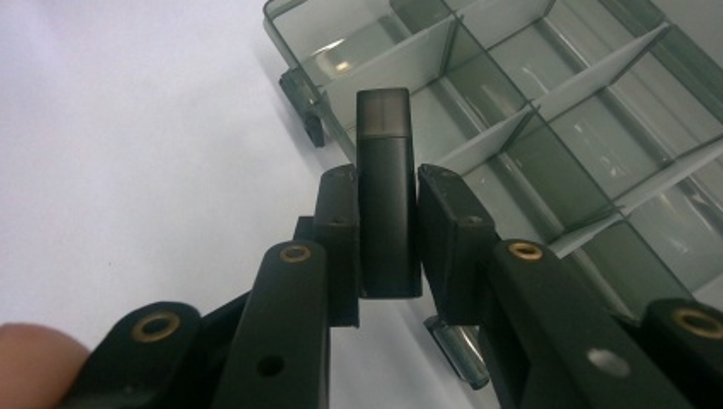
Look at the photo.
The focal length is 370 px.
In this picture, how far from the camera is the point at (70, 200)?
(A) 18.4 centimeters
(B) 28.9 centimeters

(A) 18.4 centimeters

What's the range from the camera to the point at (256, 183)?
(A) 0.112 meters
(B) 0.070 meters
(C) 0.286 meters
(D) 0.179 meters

(D) 0.179 meters

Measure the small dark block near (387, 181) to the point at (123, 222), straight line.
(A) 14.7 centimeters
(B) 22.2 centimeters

(A) 14.7 centimeters

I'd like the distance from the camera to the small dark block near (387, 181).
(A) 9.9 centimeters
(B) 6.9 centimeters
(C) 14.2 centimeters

(A) 9.9 centimeters

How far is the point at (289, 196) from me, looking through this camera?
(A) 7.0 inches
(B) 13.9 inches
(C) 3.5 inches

(A) 7.0 inches

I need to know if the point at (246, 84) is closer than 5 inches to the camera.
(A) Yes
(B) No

(B) No

